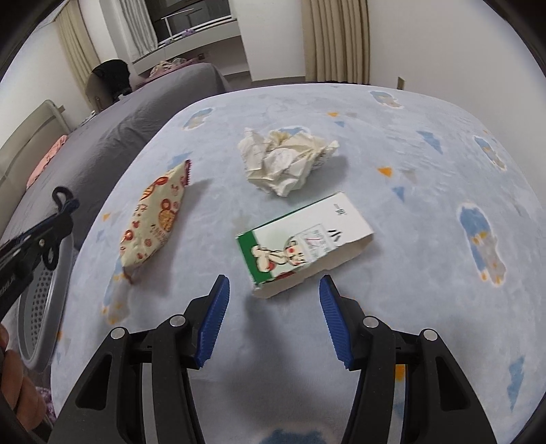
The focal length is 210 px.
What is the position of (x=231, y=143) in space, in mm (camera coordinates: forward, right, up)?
(245, -54, 113)

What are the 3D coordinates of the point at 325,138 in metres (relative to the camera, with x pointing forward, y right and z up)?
(0.222, 0.060, 0.110)

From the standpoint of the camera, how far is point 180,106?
67.0 centimetres

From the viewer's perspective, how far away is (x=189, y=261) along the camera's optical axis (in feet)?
0.520

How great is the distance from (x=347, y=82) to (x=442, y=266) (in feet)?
5.967

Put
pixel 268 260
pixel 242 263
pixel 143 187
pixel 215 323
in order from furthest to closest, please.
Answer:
pixel 143 187, pixel 242 263, pixel 268 260, pixel 215 323

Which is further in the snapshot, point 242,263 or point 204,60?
point 204,60

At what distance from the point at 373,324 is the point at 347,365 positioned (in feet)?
0.066

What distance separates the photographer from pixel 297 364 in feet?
0.351

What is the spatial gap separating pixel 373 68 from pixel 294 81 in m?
0.708

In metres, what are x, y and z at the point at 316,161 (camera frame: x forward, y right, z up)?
(0.168, 0.036, 0.061)

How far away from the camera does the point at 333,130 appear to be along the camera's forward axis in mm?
231

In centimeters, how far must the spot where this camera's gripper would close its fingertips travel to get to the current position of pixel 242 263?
3.6

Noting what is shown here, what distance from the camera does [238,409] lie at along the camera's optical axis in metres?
0.094

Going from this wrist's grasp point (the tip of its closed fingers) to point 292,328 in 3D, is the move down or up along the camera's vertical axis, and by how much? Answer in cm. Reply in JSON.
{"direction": "down", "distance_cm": 2.2}

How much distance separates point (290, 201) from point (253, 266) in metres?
0.079

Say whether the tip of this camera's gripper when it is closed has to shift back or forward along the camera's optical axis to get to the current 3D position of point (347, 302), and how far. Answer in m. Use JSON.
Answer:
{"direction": "back", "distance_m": 0.039}

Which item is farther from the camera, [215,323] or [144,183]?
[144,183]

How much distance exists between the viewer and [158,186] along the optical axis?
164mm

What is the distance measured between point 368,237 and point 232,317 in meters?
0.102

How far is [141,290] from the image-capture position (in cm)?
14.9

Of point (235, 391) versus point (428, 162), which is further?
point (428, 162)

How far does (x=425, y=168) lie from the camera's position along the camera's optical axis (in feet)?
0.578

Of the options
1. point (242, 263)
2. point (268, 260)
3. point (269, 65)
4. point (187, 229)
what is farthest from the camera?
point (269, 65)

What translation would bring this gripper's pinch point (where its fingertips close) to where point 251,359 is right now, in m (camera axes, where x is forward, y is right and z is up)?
(-0.017, -0.015, -0.041)

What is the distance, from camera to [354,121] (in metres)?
0.239

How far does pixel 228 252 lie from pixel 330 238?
3.10 inches
